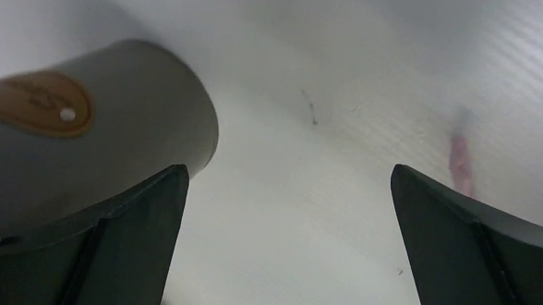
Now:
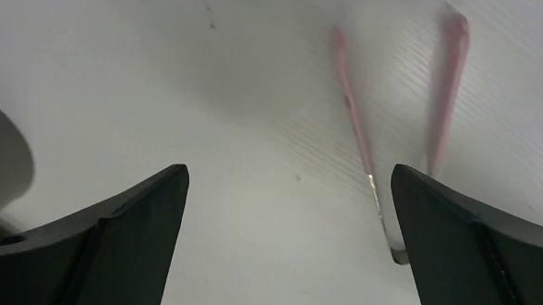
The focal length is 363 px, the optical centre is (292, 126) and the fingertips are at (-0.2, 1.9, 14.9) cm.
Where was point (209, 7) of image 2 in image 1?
[311, 103]
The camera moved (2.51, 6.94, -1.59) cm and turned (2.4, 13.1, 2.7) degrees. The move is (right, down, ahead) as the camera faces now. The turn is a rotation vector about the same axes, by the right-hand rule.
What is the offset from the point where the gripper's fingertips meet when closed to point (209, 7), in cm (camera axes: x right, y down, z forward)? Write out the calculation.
In image 1: (311, 103)
Lens distortion: small
Without the rotation = (311, 103) rotated by (-2.4, -13.1, -2.7) degrees = (227, 119)
Parallax in y = 119 − 7 = 112 px
Pixels from centre = 119 − 126 = -7 px
Depth = (focal length × move down − pixels from centre × move ahead) ÷ parallax = (363 × 6.94 − (-7) × (-1.59)) ÷ 112 = (2519.22 − 11.13) ÷ 112 = 2508.09 ÷ 112 = 22.4 cm
Right of the camera = (x − centre x) × depth ÷ focal length = (209 − 292) × 22.4 ÷ 363 = -5.1 cm
Down from the camera = (y − centre y) × depth ÷ focal length = (7 − 126) × 22.4 ÷ 363 = -7.3 cm
Offset = (right, down, depth) − fingertips = (-5.1, -7.3, 22.4) − (-0.2, 1.9, 14.9) = (-4.9, -9.2, 7.5) cm
Would closing now pinch that exact spot? no
